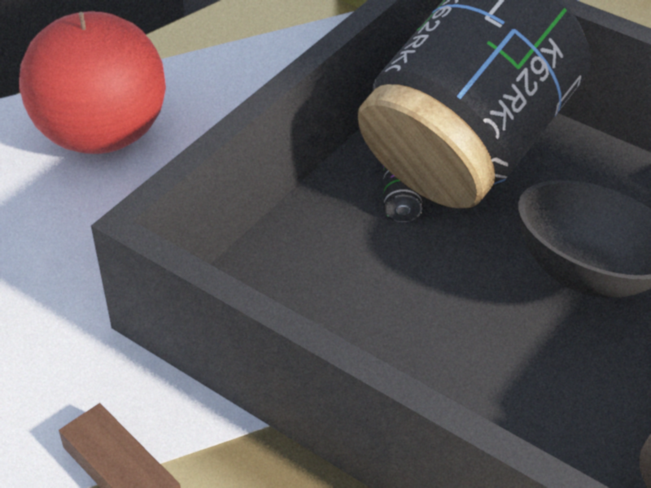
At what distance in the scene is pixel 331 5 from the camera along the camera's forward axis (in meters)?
0.82

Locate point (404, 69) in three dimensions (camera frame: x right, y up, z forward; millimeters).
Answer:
(40, 88, 604)

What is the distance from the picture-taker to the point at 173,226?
60.0cm

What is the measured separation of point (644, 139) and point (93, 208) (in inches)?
12.74

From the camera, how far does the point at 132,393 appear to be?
0.59 m

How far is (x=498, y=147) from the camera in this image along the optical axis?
0.60 metres

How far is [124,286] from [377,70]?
0.722 feet

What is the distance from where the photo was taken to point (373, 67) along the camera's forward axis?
0.71 metres

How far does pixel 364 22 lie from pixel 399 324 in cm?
17.9

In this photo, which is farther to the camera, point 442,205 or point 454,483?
point 442,205

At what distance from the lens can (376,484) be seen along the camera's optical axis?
0.55 m

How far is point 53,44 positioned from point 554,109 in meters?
0.28

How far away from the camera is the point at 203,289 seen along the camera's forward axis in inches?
21.17

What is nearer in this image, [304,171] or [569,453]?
[569,453]

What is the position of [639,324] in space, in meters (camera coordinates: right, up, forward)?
(0.161, -0.041, 0.617)

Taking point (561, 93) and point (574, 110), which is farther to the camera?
point (574, 110)

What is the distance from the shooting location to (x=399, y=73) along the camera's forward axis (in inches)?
23.84
